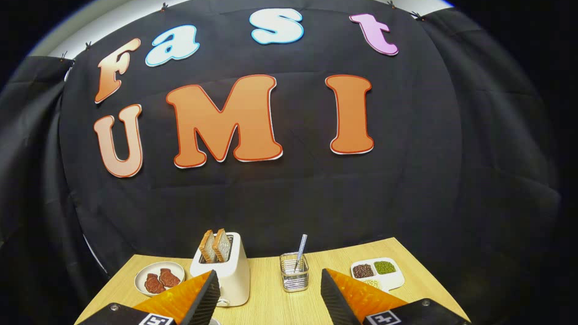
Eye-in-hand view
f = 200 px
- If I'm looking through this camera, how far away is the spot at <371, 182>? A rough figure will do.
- Around 652 millimeters.
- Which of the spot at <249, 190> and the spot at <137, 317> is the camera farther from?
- The spot at <249, 190>.
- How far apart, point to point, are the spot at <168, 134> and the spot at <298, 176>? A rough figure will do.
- Around 466 millimeters.
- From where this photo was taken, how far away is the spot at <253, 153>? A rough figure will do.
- Around 610 millimeters.
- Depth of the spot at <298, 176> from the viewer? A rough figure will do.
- Around 634 millimeters.
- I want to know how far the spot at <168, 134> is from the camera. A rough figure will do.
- Around 589 millimeters.
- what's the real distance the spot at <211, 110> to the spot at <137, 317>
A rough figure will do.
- Around 627 millimeters.
